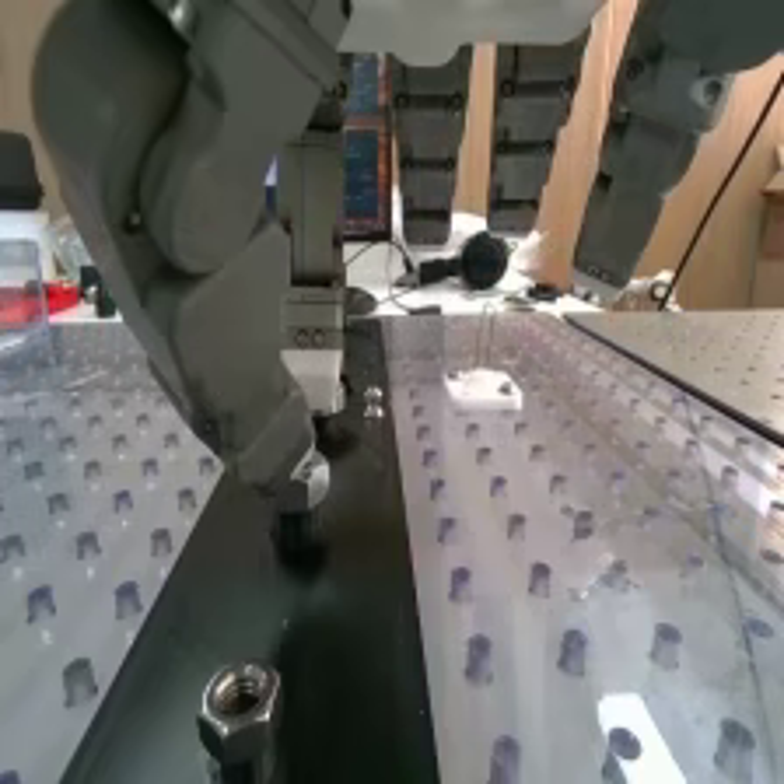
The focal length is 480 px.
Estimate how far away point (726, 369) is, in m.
0.329
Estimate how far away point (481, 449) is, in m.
0.219
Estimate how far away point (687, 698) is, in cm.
10.8
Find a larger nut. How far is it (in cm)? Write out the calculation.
Position in the image: (239, 705)
Edge pixels: (202, 708), (279, 720)
Apparent size = √((279 - 202)² + (720 - 708)²) = 78 px
Real size ≈ 1.3 cm
Distance = focal length × real size / apparent size = 480 × 1.3 / 78 = 8.0 cm
